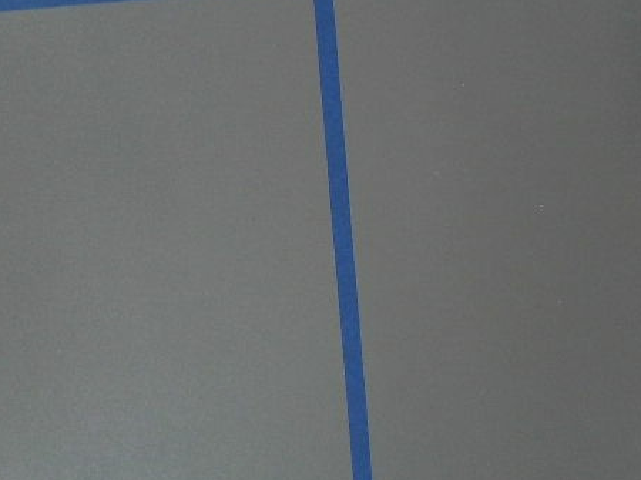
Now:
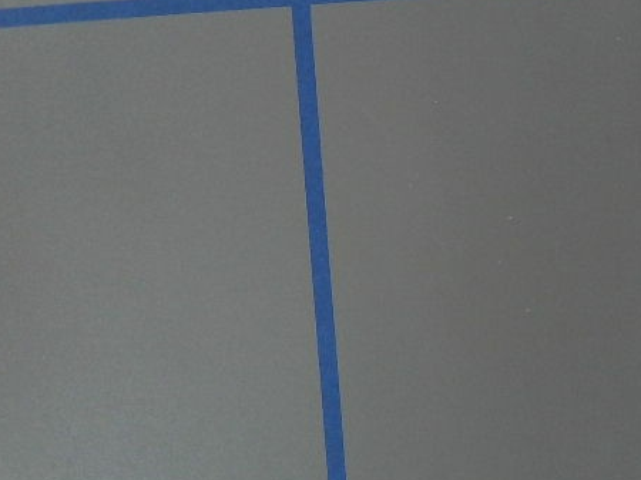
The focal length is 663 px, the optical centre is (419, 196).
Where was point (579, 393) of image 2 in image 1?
[612, 388]
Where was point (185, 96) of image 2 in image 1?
[203, 80]
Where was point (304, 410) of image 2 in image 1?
[327, 406]
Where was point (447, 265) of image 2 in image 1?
[476, 256]
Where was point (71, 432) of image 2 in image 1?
[89, 428]
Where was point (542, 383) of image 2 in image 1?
[573, 378]
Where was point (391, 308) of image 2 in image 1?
[417, 300]
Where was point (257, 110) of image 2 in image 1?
[277, 95]
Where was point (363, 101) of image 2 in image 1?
[388, 85]
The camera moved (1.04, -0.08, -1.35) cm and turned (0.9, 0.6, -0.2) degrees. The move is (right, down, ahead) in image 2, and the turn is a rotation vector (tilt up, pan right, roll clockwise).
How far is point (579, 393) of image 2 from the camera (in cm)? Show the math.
Match in image 1: (612, 388)
Lens distortion: small
Corrected for the turn = (612, 388) rotated by (-0.9, -0.6, 0.2) degrees = (605, 399)
Disparity in x = 605 - 579 = 26 px
Pixels from centre = 605 - 419 = 186 px
Depth = (focal length * move right - pixels from centre * move ahead) / disparity = (663 * 1.04 - 186 * (-1.35)) / 26 = (689.52 - (-251.1)) / 26 = 940.62 / 26 = 36.2 cm
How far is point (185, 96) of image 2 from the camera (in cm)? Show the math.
Match in image 1: (203, 80)
Lens distortion: small
Corrected for the turn = (203, 80) rotated by (-0.9, -0.6, 0.2) degrees = (196, 90)
Disparity in x = 196 - 185 = 11 px
Pixels from centre = 196 - 419 = -223 px
Depth = (focal length * move right - pixels from centre * move ahead) / disparity = (663 * 1.04 - (-223) * (-1.35)) / 11 = (689.52 - 301.05) / 11 = 388.47 / 11 = 35.3 cm
